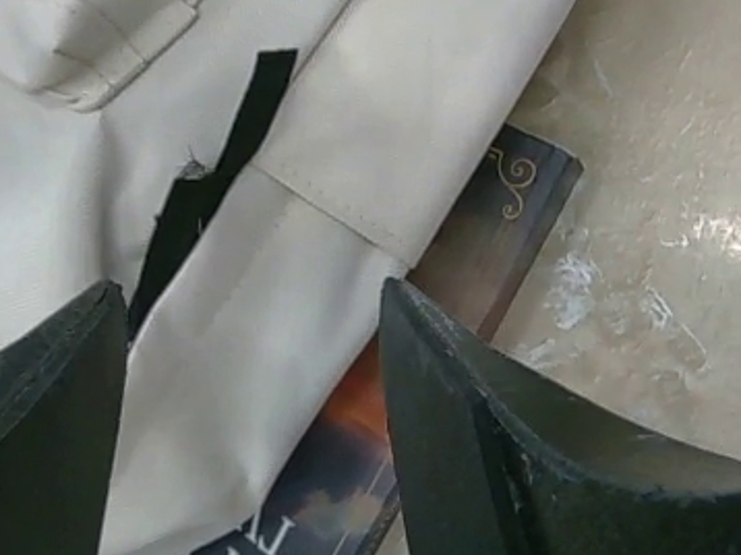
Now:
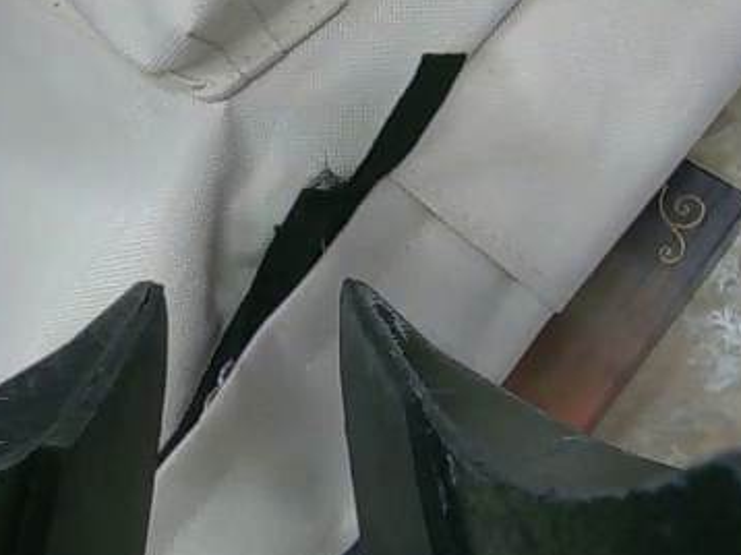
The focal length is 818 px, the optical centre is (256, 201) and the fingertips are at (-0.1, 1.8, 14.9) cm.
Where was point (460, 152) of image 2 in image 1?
[309, 136]
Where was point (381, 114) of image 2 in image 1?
[233, 108]
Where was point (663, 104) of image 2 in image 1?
[477, 79]
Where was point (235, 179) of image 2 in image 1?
[116, 179]
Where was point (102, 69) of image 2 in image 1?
out of view
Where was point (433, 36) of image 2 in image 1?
[275, 38]
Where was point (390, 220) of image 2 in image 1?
[257, 202]
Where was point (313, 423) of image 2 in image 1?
[209, 391]
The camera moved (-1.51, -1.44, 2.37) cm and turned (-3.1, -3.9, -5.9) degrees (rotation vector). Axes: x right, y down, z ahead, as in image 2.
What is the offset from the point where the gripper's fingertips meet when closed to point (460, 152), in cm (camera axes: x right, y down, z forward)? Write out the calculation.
In image 1: (309, 136)
Lens distortion: small
Without the rotation = (309, 136) rotated by (3.1, 3.9, 5.9) degrees = (374, 99)
Shift in x = 374 - 460 = -86 px
Pixels from centre = 374 - 256 = 118 px
Depth = (focal length * move right - pixels from centre * move ahead) / shift = (818 * (-1.51) - 118 * 2.37) / (-86) = (-1235.18 - 279.66) / (-86) = -1514.84 / (-86) = 17.6 cm
Right of the camera = (x - centre x) * depth / focal length = (460 - 256) * 17.6 / 818 = 4.4 cm
Down from the camera = (y - centre y) * depth / focal length = (152 - 201) * 17.6 / 818 = -1.1 cm
Offset = (right, down, depth) - fingertips = (4.4, -1.1, 17.6) - (-0.1, 1.8, 14.9) = (4.5, -2.9, 2.7) cm
Between the fingers? no
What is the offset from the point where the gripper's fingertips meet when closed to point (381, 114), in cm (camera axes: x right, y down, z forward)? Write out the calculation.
In image 1: (233, 108)
Lens distortion: small
Without the rotation = (233, 108) rotated by (3.1, 3.9, 5.9) degrees = (301, 64)
Shift in x = 301 - 381 = -80 px
Pixels from centre = 301 - 256 = 45 px
Depth = (focal length * move right - pixels from centre * move ahead) / shift = (818 * (-1.51) - 45 * 2.37) / (-80) = (-1235.18 - 106.65) / (-80) = -1341.83 / (-80) = 16.8 cm
Right of the camera = (x - centre x) * depth / focal length = (381 - 256) * 16.8 / 818 = 2.6 cm
Down from the camera = (y - centre y) * depth / focal length = (114 - 201) * 16.8 / 818 = -1.8 cm
Offset = (right, down, depth) - fingertips = (2.6, -1.8, 16.8) - (-0.1, 1.8, 14.9) = (2.7, -3.6, 1.9) cm
Between the fingers? no
